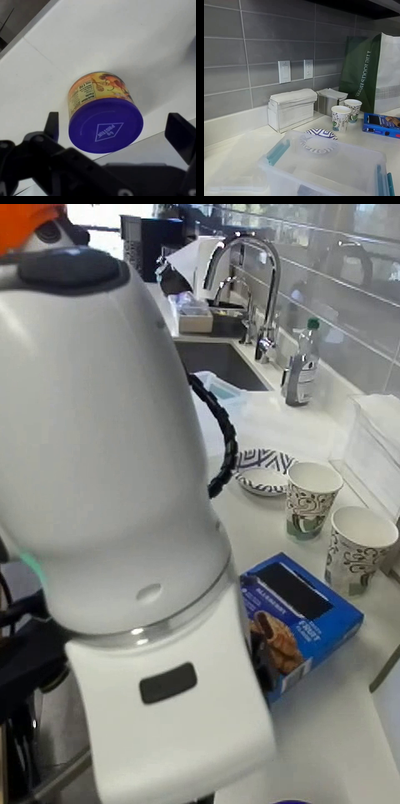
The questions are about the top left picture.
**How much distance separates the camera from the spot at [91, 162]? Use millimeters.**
89mm

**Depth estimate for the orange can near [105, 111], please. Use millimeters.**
220mm

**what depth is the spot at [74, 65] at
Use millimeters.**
245mm

